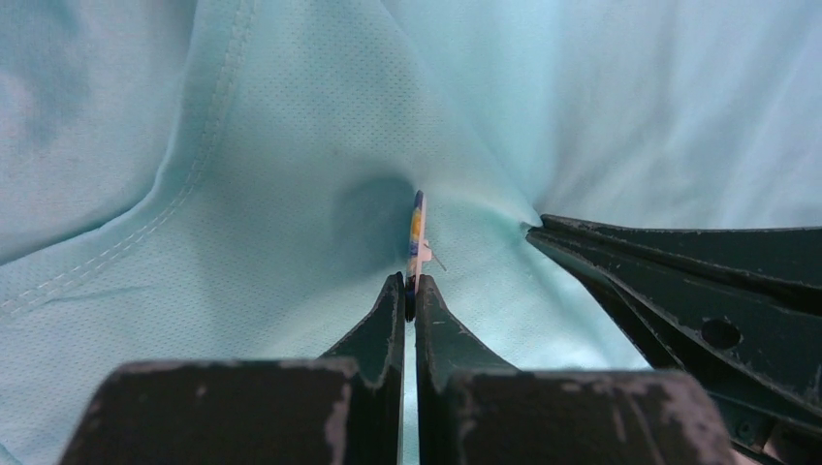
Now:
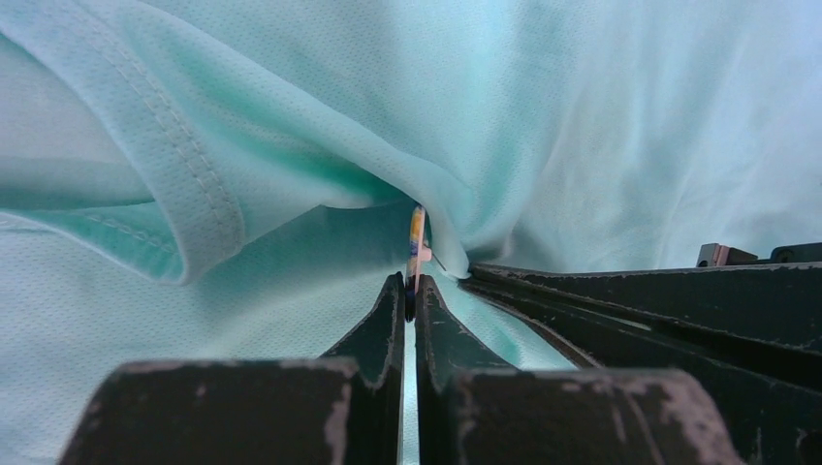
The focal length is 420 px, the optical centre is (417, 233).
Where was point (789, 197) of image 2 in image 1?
out of view
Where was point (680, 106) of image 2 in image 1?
[749, 84]
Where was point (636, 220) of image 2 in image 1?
[695, 192]
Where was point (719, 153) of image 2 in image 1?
[777, 136]
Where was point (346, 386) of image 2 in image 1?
on the gripper
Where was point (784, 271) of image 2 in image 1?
moved
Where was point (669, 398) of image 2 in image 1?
on the gripper
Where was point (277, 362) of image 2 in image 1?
on the gripper
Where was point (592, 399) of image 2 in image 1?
on the gripper
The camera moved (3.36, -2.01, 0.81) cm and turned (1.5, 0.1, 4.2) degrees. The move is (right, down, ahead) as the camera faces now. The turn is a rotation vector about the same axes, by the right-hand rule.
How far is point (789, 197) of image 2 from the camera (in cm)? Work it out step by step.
Same point in image 1: out of view, so can't triangulate
Estimated depth ≈ 28.3 cm
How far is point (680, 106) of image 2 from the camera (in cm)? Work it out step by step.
Same point in image 1: (749, 84)
Lens distortion: small
Corrected for the turn = (749, 84) rotated by (-1.5, -0.1, -4.2) degrees = (733, 73)
Parallax in x = 733 − 680 = 53 px
Pixels from centre = 733 − 417 = 316 px
Depth = (focal length × move right − pixels from centre × move ahead) ÷ parallax = (420 × 3.36 − 316 × 0.81) ÷ 53 = (1411.2 − 255.96) ÷ 53 = 1155.24 ÷ 53 = 21.8 cm
